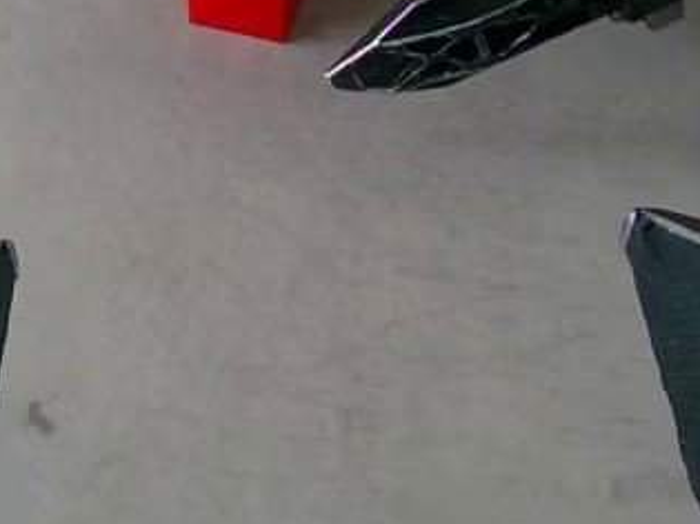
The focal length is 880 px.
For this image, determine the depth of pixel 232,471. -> 7.1 in.
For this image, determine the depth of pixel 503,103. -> 9.6 in.
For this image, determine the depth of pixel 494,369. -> 7.9 in.
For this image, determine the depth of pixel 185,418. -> 7.3 in.
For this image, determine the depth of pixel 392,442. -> 7.4 in.
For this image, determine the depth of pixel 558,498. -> 7.3 in.
